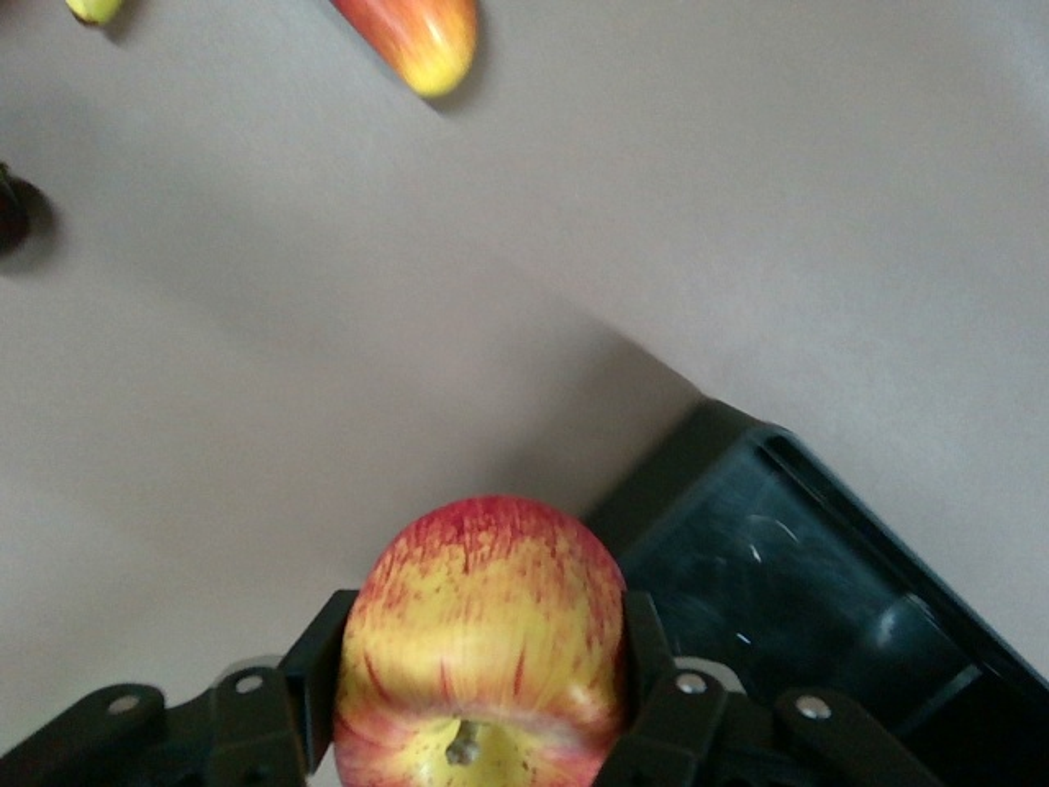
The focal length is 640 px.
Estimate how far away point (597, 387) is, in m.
0.424
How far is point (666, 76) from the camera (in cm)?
37.0
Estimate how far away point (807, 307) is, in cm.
41.1
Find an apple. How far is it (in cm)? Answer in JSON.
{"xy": [482, 648], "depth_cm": 12.2}
